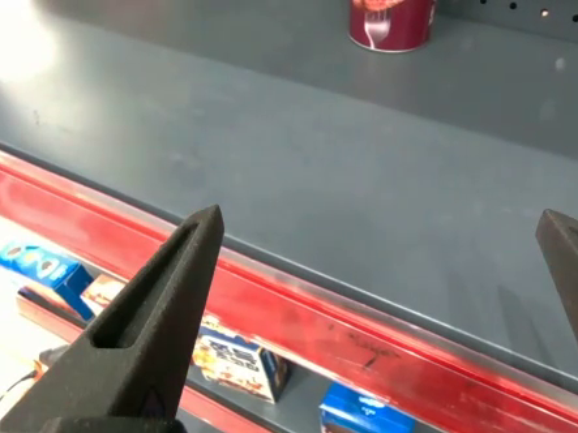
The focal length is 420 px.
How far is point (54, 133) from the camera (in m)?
0.261
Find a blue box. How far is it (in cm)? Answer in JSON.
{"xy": [364, 428], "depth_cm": 41.6}
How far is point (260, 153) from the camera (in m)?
0.254
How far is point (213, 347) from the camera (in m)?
0.463
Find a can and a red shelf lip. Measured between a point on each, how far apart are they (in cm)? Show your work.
Can: pixel (390, 24), depth ≈ 31.7 cm
Red shelf lip: pixel (516, 416), depth ≈ 18.1 cm
Difference across the image ≈ 24.0 cm
Depth difference = 31.7 - 18.1 = 13.6 cm
Distance = sqrt(difference across the image^2 + depth difference^2) = sqrt(24.0^2 + 13.6^2) = 27.6 cm
